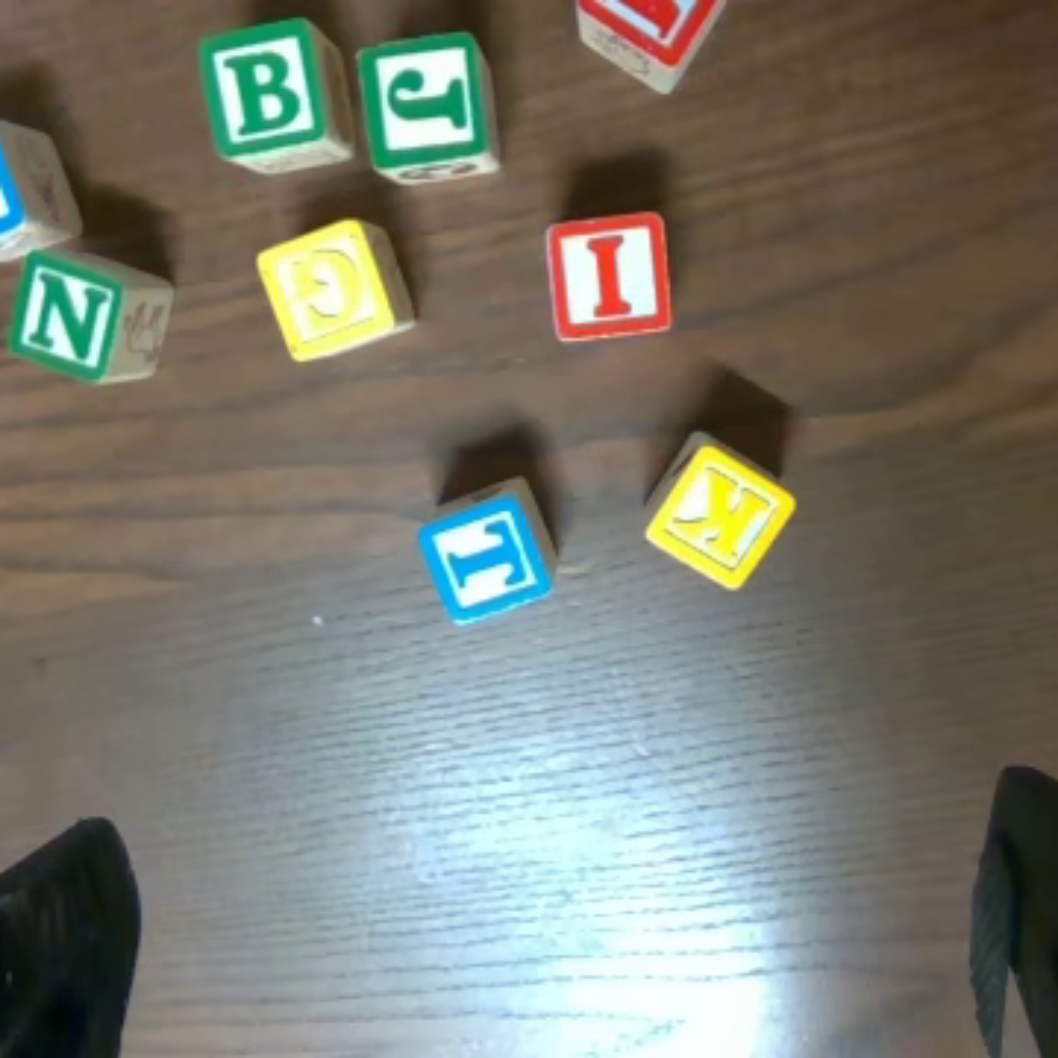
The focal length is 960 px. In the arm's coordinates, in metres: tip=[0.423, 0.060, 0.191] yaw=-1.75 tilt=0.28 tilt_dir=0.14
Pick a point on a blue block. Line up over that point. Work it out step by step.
Blue block: at (483, 542)
Going straight down, the gripper lands at: (590, 530)
Gap right in the image ≈ -0.029 m
Gap up in the image ≈ 0.002 m
Image right, in the arm's axes = (cos(yaw), sin(yaw)) = (cos(-1.75), sin(-1.75)) = (-0.178, -0.984)
Image up, in the arm's axes = (-sin(yaw), cos(yaw)) = (0.984, -0.178)
Move = gap right × image right + gap up × image up = -0.029 × (-0.178, -0.984) + 0.002 × (0.984, -0.178) = (0.007, 0.028) m
Target = tip + move = (0.423, 0.060) + (0.007, 0.028) = (0.430, 0.088) m
Distance to move = √(0.007² + 0.028²) = 0.029 m
Lined up before moving (within 0.02 m)? 0.029 ≥ 0.02, so no
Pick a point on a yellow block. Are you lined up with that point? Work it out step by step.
Yellow block: at (724, 512)
Going straight down, the gripper lands at: (590, 530)
Gap right in the image ≈ 0.037 m
Gap up in the image ≈ 0.011 m
Image right, in the arm's axes = (cos(yaw), sin(yaw)) = (cos(-1.75), sin(-1.75)) = (-0.178, -0.984)
Image up, in the arm's axes = (-sin(yaw), cos(yaw)) = (0.984, -0.178)
Move = gap right × image right + gap up × image up = 0.037 × (-0.178, -0.984) + 0.011 × (0.984, -0.178) = (0.004, -0.038) m
Target = tip + move = (0.423, 0.060) + (0.004, -0.038) = (0.427, 0.022) m
Distance to move = √(0.004² + (-0.038)²) = 0.038 m
Lined up (within 0.02 m)? 0.038 ≥ 0.02, so no
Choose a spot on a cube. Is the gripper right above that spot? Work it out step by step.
Cube: at (274, 74)
Going straight down, the gripper lands at: (590, 530)
Gap right in the image ≈ -0.081 m
Gap up in the image ≈ 0.122 m
Image right, in the arm's axes = (cos(yaw), sin(yaw)) = (cos(-1.75), sin(-1.75)) = (-0.178, -0.984)
Image up, in the arm's axes = (-sin(yaw), cos(yaw)) = (0.984, -0.178)
Move = gap right × image right + gap up × image up = -0.081 × (-0.178, -0.984) + 0.122 × (0.984, -0.178) = (0.134, 0.058) m
Target = tip + move = (0.423, 0.060) + (0.134, 0.058) = (0.557, 0.118) m
Distance to move = √(0.134² + 0.058²) = 0.146 m
Lined up (within 0.02 m)? 0.146 ≥ 0.02, so no
